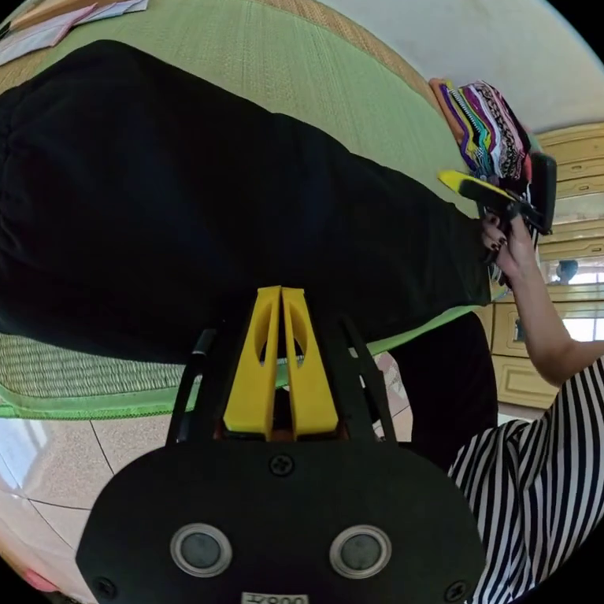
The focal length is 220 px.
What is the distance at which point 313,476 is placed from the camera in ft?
0.147

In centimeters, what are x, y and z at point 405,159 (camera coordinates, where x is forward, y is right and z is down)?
(40.1, 23.5, -30.9)

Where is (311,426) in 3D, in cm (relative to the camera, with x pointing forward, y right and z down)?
(6.3, 0.3, 3.8)

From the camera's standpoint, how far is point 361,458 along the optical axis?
49 millimetres

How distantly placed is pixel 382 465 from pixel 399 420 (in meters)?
1.743

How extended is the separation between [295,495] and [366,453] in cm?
2.1

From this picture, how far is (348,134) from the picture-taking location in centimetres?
30.4

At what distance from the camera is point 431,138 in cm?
51.5

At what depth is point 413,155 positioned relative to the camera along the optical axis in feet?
1.390

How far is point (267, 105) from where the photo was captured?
22.7cm

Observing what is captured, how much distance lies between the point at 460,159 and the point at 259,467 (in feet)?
3.741

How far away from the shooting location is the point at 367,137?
33.1cm

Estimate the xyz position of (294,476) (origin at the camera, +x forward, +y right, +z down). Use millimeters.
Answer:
(45, -1, 43)

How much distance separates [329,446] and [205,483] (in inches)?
1.31

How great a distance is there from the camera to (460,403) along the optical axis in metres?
0.422

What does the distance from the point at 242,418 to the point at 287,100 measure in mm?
376

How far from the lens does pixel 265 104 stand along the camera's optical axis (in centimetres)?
22.4
